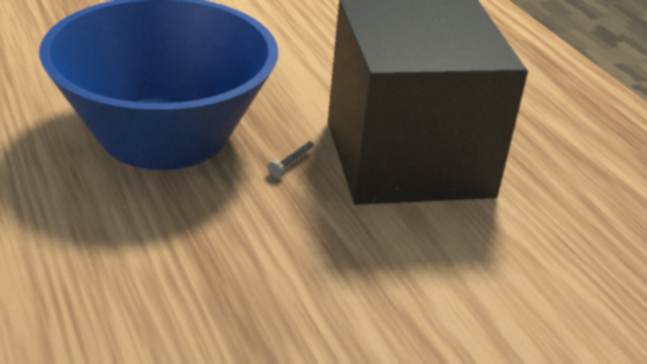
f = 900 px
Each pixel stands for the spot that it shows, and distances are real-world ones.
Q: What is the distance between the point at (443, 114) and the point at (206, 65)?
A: 4 inches
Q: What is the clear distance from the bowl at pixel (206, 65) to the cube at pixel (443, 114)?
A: 1 inch
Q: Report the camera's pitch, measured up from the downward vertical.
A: 54°
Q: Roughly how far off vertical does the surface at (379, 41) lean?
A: 90°
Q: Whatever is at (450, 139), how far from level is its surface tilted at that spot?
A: 90°
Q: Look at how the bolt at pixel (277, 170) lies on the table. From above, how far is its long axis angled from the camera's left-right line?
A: 55°
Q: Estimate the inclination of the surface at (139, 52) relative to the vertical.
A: 26°
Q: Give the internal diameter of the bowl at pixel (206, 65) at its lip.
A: 3 inches
